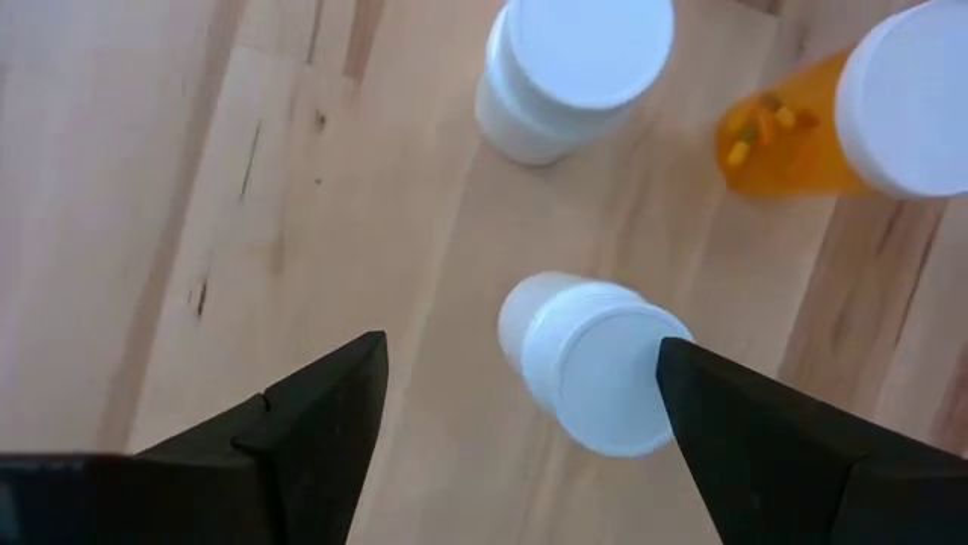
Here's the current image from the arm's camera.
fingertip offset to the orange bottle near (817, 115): Right by 7.4 centimeters, up by 5.2 centimeters, forward by 3.5 centimeters
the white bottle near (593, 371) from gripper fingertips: 1.3 centimeters
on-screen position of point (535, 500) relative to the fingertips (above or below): Below
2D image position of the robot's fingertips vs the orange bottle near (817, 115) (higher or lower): Lower
